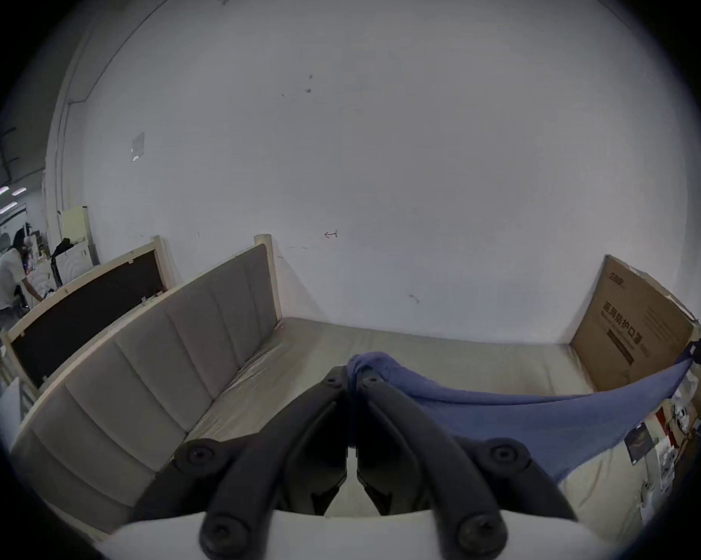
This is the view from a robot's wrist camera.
distance camera the point at column 173, row 207
Measure in m. Roughly is fine.
0.88 m
is the camera less than 0.97 m away from the point at column 508, row 155
Yes
Identify whichever of the point at column 254, row 209 and the point at column 379, row 135 lies farther from the camera.
The point at column 254, row 209
i need the depth for the point at column 514, row 253
Measure in m. Roughly is fine.
0.64 m
What is the true 3D distance from the point at column 508, row 155 to the point at column 254, row 209 in m? Roughly is fine.
0.96 m
From the camera's point of view, is the point at column 239, row 274 or the point at column 299, row 272 farther away?
The point at column 299, row 272
